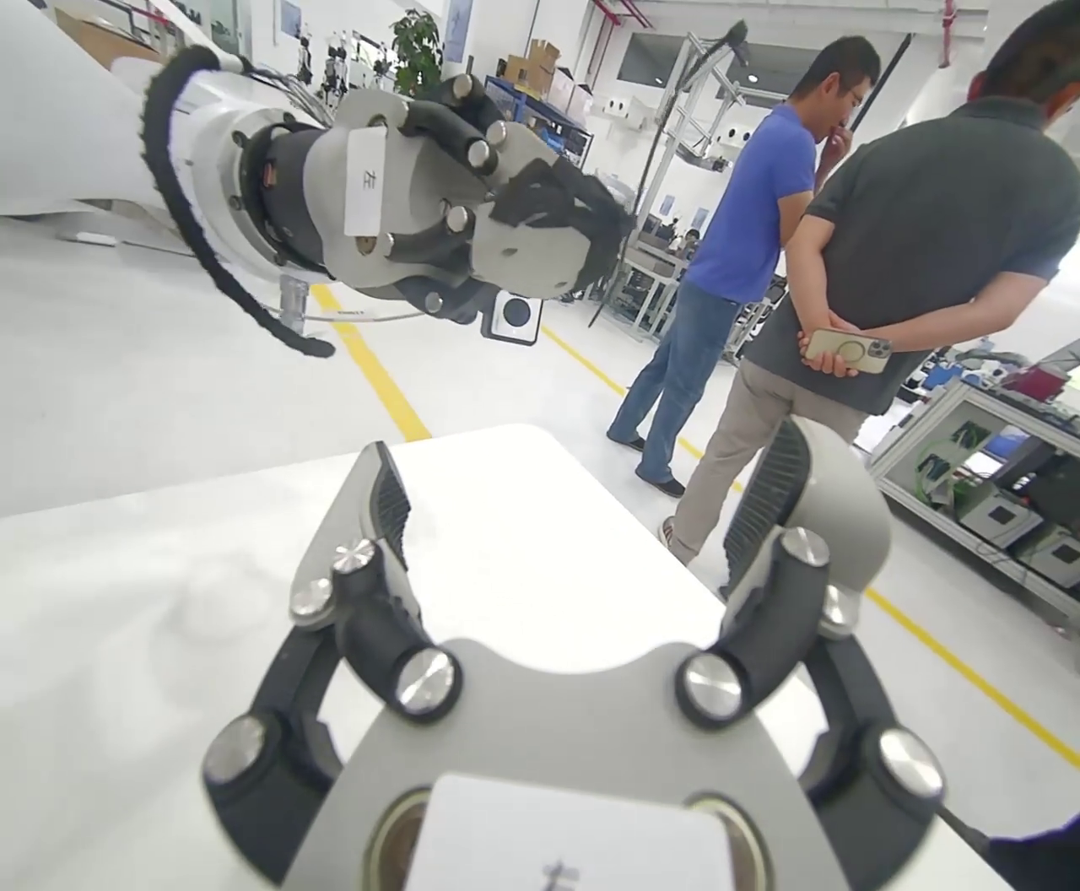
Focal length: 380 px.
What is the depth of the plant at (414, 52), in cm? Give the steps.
True span ≈ 50.5 cm
Endpoints: (396, 53), (442, 51)
Span in pixels = √((442 - 396)² + (53 - 51)²) = 46 px
Depth = focal length · true span / span in pixels = 380 · 50.5 / 46 = 417.2 cm
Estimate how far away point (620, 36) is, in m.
5.38
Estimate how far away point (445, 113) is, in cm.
12.5
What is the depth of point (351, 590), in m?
0.07
